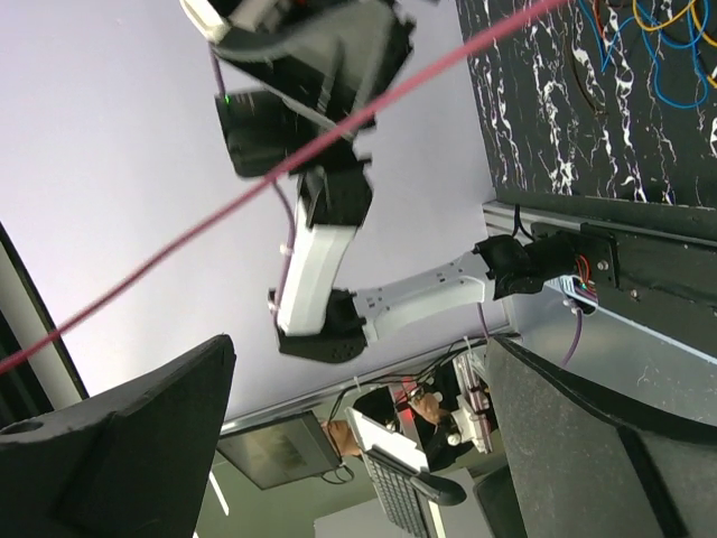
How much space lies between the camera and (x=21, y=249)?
856mm

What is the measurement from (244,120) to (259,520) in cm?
313.0

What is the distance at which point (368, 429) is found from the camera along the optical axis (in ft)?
2.998

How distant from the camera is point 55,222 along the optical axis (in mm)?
848

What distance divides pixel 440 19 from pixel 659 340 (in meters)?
0.661

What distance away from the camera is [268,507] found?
285.7cm

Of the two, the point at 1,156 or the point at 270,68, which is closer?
the point at 270,68

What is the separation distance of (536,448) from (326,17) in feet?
0.715

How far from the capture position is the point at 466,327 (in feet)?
3.244

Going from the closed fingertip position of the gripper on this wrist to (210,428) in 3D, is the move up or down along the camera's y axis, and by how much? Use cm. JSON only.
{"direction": "down", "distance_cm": 1.8}

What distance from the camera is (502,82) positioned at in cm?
70.9

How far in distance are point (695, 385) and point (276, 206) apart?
725mm

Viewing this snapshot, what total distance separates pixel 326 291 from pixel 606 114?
387 millimetres

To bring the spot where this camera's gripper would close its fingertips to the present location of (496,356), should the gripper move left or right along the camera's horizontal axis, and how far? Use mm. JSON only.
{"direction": "right", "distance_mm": 37}

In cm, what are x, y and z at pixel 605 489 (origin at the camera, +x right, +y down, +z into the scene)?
(3.6, 3.2, 6.4)

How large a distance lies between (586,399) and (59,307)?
3.461ft

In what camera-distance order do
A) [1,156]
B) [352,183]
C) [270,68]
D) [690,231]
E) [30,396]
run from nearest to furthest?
[270,68] < [352,183] < [690,231] < [1,156] < [30,396]

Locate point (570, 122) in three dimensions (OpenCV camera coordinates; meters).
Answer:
(0.275, -0.200, 0.576)

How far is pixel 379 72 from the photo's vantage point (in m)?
0.239

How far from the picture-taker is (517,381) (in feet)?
0.323

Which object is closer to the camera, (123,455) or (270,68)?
(123,455)

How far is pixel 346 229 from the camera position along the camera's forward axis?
44.3 cm

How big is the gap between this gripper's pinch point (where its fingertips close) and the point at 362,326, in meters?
0.439

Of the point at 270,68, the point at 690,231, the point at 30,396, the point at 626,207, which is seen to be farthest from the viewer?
the point at 30,396

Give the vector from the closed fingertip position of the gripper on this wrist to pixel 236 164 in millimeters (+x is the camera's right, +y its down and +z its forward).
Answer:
(-105, -112, 221)

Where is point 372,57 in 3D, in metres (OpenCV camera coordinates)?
(0.005, -0.112, 0.226)

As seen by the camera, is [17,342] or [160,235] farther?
[17,342]
